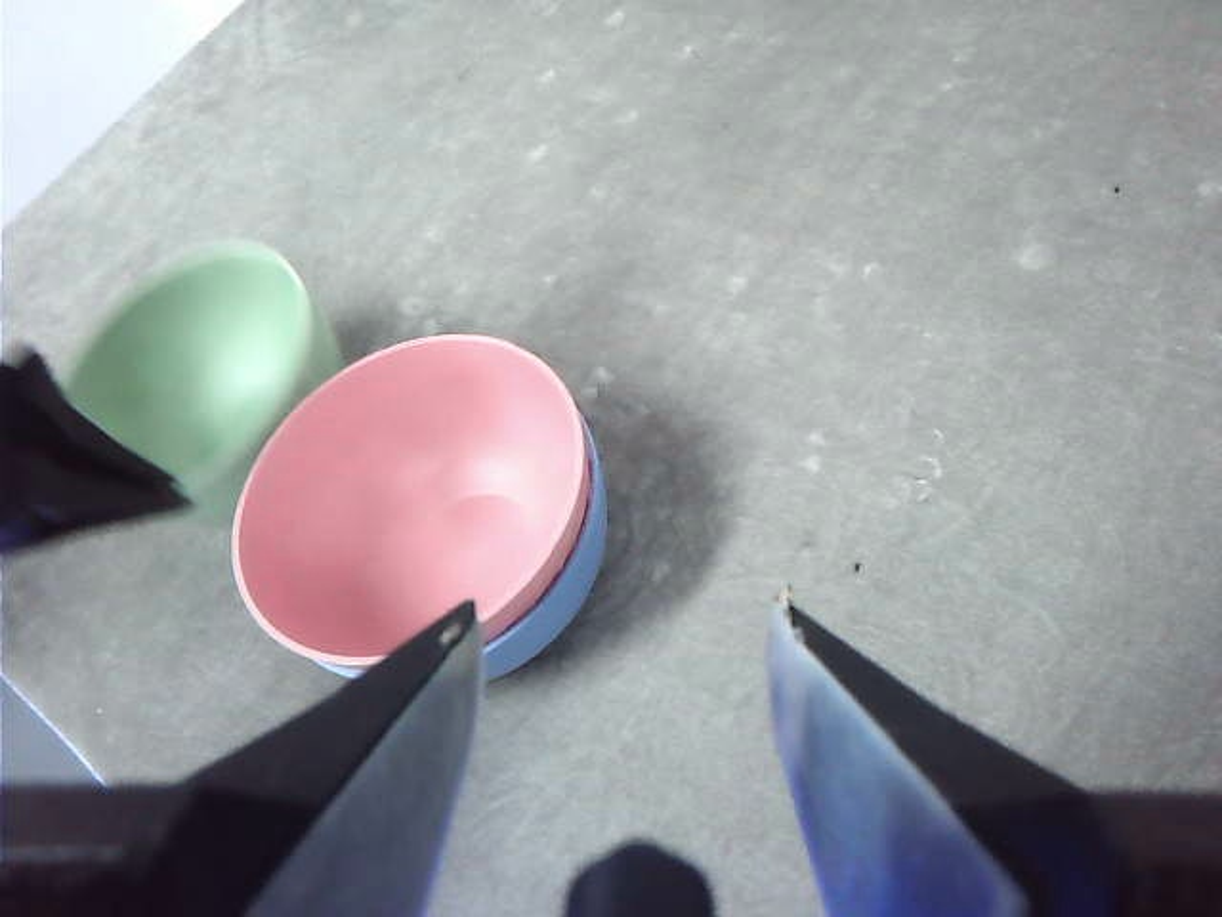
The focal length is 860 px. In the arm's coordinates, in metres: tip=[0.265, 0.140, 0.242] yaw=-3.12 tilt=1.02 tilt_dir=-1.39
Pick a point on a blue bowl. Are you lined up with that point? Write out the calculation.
Blue bowl: pixel (541, 625)
Where the gripper would land, going straight down: (769, 888)
Error right in the image ≈ -0.076 m
Error up in the image ≈ 0.086 m
Image right, in the arm's axes = (cos(yaw), sin(yaw)) = (cos(-3.12), sin(-3.12)) = (-1.000, -0.022)
Image up, in the arm's axes = (-sin(yaw), cos(yaw)) = (0.022, -1.000)
Move = error right × image right + error up × image up = -0.076 × (-1.000, -0.022) + 0.086 × (0.022, -1.000) = (0.078, -0.084) m
Target = tip + move = (0.265, 0.140) + (0.078, -0.084) = (0.343, 0.056) m
Distance to move = √(0.078² + (-0.084)²) = 0.115 m
Lined up (within 0.02 m)? 0.115 ≥ 0.02, so no
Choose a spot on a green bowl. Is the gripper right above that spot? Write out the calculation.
Green bowl: pixel (210, 352)
Where the gripper would land, going straight down: (769, 888)
Error right in the image ≈ -0.292 m
Error up in the image ≈ 0.281 m
Image right, in the arm's axes = (cos(yaw), sin(yaw)) = (cos(-3.12), sin(-3.12)) = (-1.000, -0.022)
Image up, in the arm's axes = (-sin(yaw), cos(yaw)) = (0.022, -1.000)
Move = error right × image right + error up × image up = -0.292 × (-1.000, -0.022) + 0.281 × (0.022, -1.000) = (0.298, -0.275) m
Target = tip + move = (0.265, 0.140) + (0.298, -0.275) = (0.563, -0.135) m
Distance to move = √(0.298² + (-0.275)²) = 0.405 m
Lined up (within 0.02 m)? 0.405 ≥ 0.02, so no
